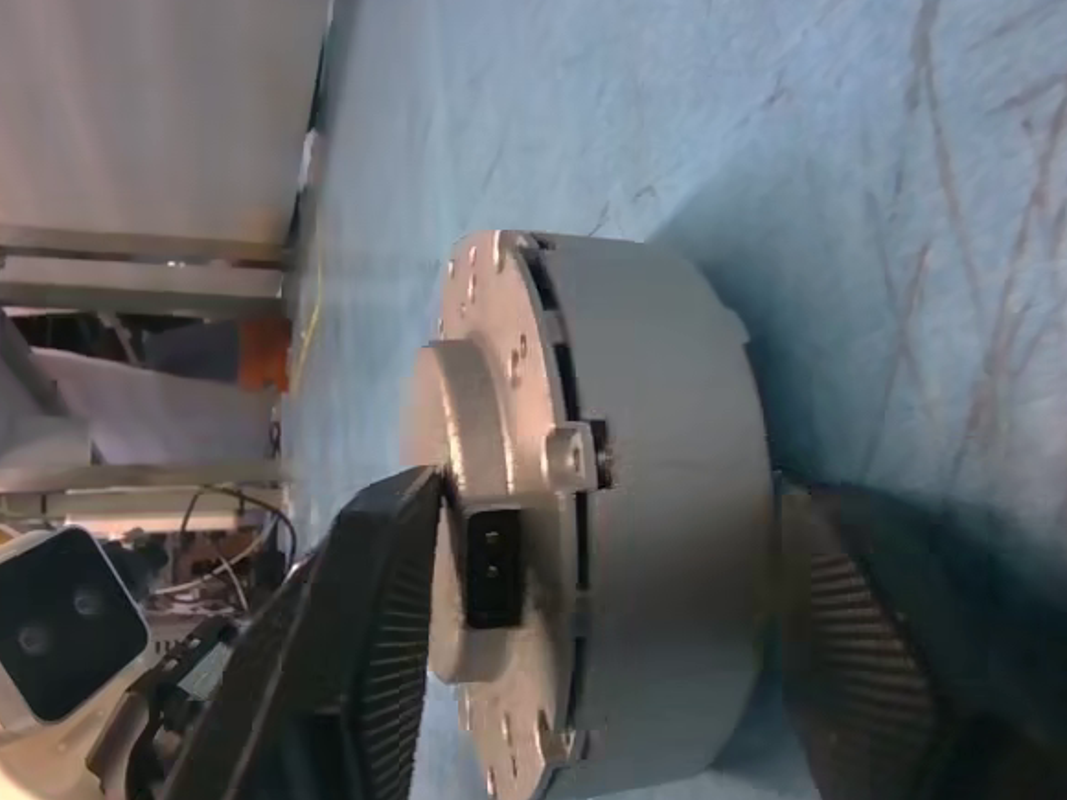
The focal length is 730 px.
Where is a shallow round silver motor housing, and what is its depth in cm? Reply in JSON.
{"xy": [584, 398], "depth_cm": 8.9}
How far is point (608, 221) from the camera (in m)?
0.157
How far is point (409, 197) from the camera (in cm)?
34.2
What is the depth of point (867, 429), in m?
0.090
